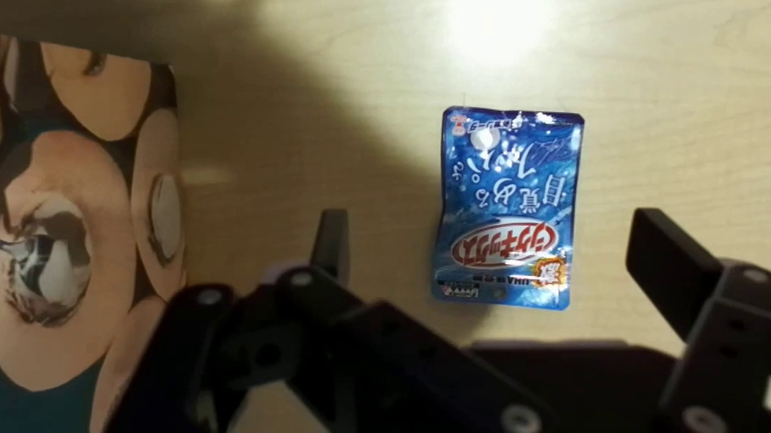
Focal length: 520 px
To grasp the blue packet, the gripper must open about 79mm.
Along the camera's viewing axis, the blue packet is 308mm out.
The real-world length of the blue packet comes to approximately 119mm.
